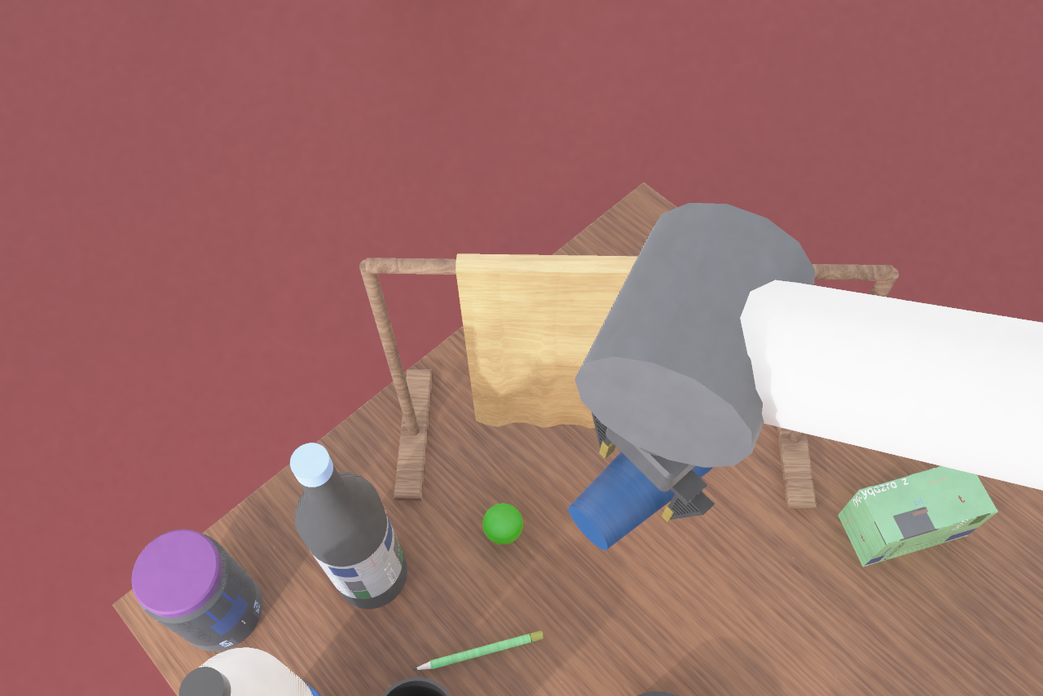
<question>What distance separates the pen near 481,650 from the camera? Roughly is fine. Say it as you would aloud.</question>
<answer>Thirty-six inches.</answer>
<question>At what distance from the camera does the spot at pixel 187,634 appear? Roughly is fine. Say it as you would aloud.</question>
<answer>Thirty-three inches.</answer>
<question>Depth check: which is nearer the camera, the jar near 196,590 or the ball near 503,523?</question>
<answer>The jar.</answer>
